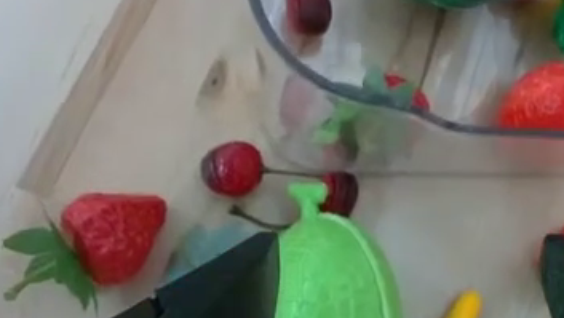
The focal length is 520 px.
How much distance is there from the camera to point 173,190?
8.22 inches

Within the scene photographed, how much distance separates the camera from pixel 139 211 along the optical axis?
0.615 feet

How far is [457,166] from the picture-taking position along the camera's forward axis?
22.3 centimetres

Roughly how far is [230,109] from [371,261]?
8.9cm

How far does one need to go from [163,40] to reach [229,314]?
0.550ft

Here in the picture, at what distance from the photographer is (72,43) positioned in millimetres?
220

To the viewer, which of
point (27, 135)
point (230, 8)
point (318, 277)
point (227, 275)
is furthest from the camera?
point (230, 8)

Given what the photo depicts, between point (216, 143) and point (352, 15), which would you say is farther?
point (352, 15)

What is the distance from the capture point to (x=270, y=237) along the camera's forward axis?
0.103 metres

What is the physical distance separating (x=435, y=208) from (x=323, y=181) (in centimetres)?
5.4

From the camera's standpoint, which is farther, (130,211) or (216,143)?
(216,143)

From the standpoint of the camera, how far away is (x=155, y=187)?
0.684ft

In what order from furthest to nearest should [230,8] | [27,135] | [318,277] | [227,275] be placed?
[230,8] → [27,135] → [318,277] → [227,275]

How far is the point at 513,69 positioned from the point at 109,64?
18.2 centimetres

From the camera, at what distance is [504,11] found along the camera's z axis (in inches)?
9.72

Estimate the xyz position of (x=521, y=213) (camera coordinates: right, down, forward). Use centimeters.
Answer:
(10.8, 2.5, 22.0)

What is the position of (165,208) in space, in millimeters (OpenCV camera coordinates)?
(-42, 19, 202)

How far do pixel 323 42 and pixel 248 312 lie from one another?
0.548 feet

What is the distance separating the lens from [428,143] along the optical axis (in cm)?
22.5

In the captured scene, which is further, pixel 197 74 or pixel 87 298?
pixel 197 74

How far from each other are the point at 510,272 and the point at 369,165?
0.255 feet

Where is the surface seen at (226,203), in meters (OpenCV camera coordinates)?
(-0.021, 0.018, 0.209)

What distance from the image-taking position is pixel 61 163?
0.208m
